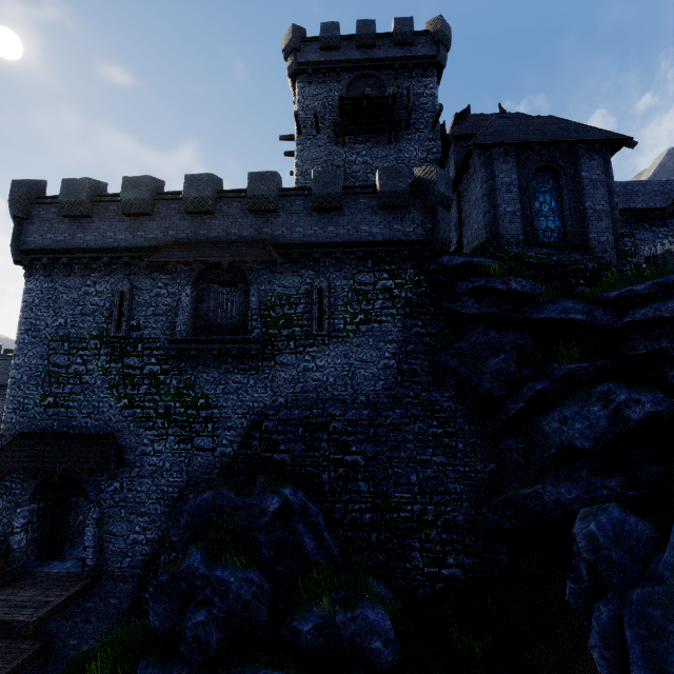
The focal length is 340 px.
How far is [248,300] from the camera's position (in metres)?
15.9

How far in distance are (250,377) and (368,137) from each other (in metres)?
18.2

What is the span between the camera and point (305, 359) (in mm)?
14891

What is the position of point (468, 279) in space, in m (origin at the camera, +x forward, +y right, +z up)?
(13.63, 5.30, 2.32)

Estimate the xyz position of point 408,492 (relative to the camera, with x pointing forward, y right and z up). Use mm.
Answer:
(13062, 2755, -6021)

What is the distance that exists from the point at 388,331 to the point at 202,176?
1116 cm

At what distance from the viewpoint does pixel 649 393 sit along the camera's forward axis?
1007 cm

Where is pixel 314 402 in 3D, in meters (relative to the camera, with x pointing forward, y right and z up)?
(14.55, -0.98, -2.84)

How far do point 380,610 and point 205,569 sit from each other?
17.5 ft

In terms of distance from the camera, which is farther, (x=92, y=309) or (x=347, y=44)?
(x=347, y=44)

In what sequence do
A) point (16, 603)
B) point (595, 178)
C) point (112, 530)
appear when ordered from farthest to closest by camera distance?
point (595, 178)
point (112, 530)
point (16, 603)

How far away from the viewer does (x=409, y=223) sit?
50.1 ft

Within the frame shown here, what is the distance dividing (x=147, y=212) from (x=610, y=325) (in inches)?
769

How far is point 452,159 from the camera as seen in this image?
64.0ft

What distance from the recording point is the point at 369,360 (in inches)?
580

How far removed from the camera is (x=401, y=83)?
23344 mm

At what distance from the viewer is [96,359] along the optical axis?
607 inches

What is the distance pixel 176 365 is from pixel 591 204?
19781 mm

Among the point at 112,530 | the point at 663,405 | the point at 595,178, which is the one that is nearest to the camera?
the point at 663,405

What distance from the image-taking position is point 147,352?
15.3 m

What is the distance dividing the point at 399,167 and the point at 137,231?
1256 cm

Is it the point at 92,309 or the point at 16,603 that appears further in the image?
the point at 92,309

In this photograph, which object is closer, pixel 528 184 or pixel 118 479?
pixel 118 479
